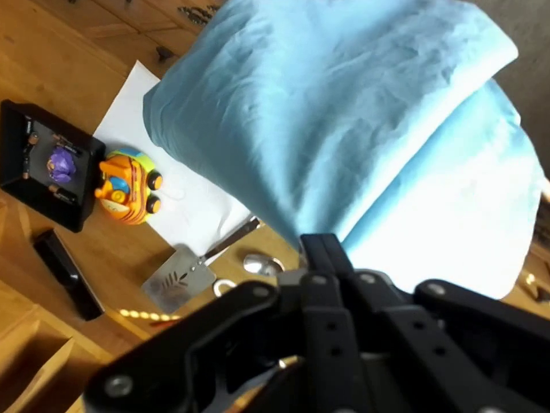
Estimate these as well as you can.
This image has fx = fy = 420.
30 centimetres — is the toy car at column 126, row 187 closer than that to the camera? Reply YES or NO. NO.
40 centimetres — is the spatula at column 179, row 279 closer than that to the camera? Reply YES or NO. NO.
40 centimetres — is the spot at pixel column 158, row 26 closer than that to the camera? Reply YES or NO. NO.
